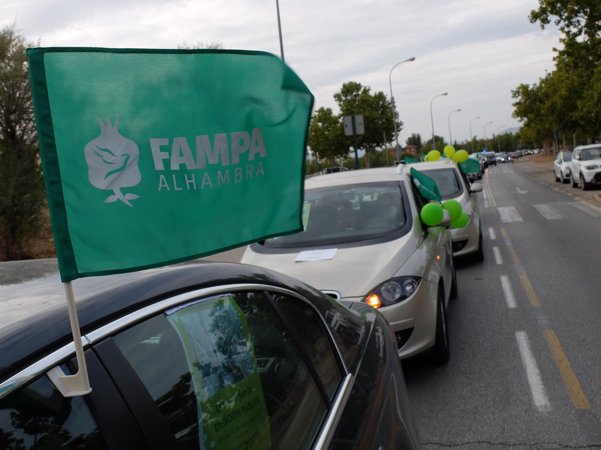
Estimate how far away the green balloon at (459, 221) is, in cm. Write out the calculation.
Endpoints: (466, 213), (454, 228)
Physical size ≈ 27.0 cm
Size in pixels = √((466 − 454)² + (228 − 213)²) = 19 px
Focal length ≈ 560 px
Distance from the camera = focal length × physical size / size in pixels = 560 × 27.0 / 19 = 795.8 cm
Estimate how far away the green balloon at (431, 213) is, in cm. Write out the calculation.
Endpoints: (431, 202), (431, 226)
Physical size ≈ 24.7 cm
Size in pixels = 226 − 202 = 24 px
Distance from the camera = focal length × physical size / size in pixels = 560 × 24.7 / 24 = 576.3 cm
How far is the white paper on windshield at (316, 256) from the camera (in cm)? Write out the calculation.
Endpoints: (296, 257), (335, 253)
Physical size ≈ 35.3 cm
Size in pixels = √((335 − 296)² + (257 − 253)²) = 39 px
Distance from the camera = focal length × physical size / size in pixels = 560 × 35.3 / 39 = 506.9 cm
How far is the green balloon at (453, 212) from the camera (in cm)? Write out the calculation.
Endpoints: (446, 200), (457, 219)
Physical size ≈ 28.9 cm
Size in pixels = √((457 − 446)² + (219 − 200)²) = 22 px
Distance from the camera = focal length × physical size / size in pixels = 560 × 28.9 / 22 = 735.6 cm
